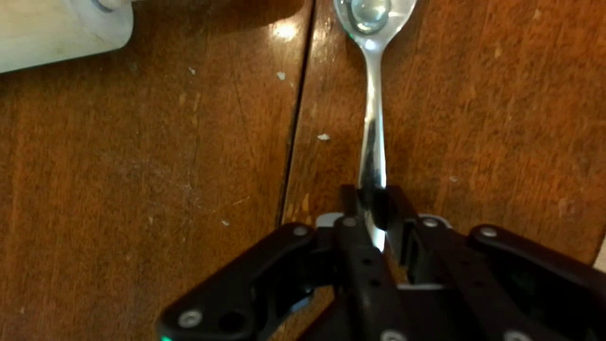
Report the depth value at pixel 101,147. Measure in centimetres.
Approx. 20.4 centimeters
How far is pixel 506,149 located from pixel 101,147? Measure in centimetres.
Approx. 22.6 centimeters
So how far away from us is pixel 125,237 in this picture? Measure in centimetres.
Approx. 20.6 centimeters
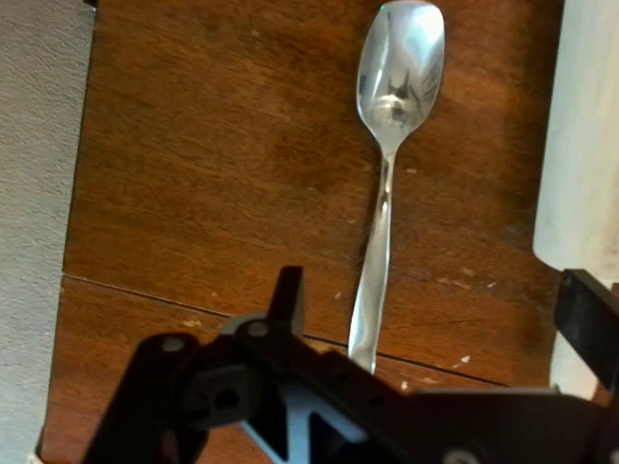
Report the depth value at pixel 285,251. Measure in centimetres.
Approx. 26.0 centimeters
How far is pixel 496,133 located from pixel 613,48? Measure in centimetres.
Approx. 6.7 centimeters
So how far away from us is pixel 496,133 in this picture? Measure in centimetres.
Approx. 23.6 centimeters
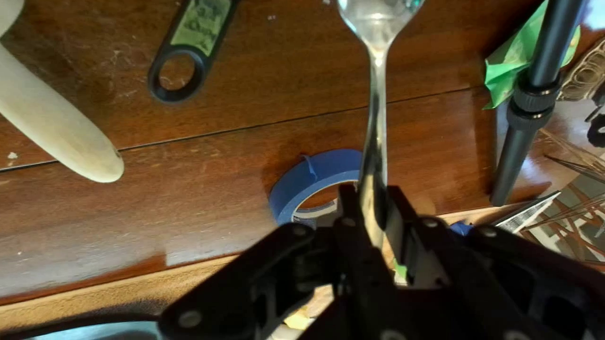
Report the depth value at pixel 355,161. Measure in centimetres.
Approx. 30.5 centimeters
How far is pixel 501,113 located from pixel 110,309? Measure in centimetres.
Approx. 46.3 centimeters
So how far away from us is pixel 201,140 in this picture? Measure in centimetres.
Approx. 23.9 centimeters
